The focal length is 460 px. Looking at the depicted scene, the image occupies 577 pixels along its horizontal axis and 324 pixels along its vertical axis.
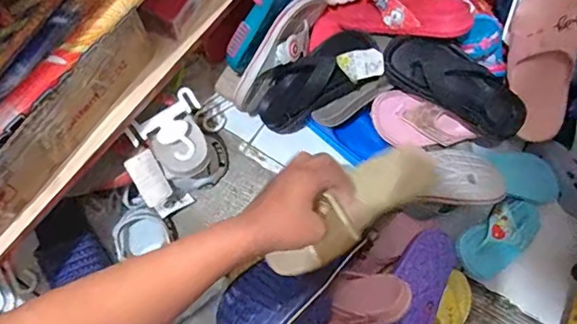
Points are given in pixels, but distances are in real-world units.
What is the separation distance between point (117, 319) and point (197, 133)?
0.370m

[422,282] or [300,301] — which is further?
[422,282]

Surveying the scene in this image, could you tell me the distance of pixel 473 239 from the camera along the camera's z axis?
25.97 inches

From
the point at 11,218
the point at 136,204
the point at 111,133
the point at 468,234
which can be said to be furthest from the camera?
the point at 136,204

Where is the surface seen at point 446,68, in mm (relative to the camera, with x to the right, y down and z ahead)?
(212, -127, 624)

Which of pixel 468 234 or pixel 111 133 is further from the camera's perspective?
pixel 468 234

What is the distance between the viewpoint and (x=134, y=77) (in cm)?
61.5

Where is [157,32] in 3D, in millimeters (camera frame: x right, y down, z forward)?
(-168, -167, 595)

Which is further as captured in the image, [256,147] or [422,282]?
[256,147]

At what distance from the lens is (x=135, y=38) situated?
0.570 meters

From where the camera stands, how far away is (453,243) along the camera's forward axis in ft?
2.145

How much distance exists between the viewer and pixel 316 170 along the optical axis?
0.517m

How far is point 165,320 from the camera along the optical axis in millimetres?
397

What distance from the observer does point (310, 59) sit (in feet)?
2.376

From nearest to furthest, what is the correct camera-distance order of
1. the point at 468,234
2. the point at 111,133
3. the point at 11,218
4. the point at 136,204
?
the point at 11,218 → the point at 111,133 → the point at 468,234 → the point at 136,204

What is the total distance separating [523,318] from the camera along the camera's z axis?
0.696 m

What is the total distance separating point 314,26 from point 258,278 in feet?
1.374

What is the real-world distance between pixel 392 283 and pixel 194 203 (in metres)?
0.357

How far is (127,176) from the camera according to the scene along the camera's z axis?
0.680 metres

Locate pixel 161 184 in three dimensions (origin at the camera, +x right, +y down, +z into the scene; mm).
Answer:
(-192, 34, 705)

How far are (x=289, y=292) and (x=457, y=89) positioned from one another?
1.164 feet

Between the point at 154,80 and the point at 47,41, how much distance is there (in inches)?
5.76

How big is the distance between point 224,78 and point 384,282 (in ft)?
1.410
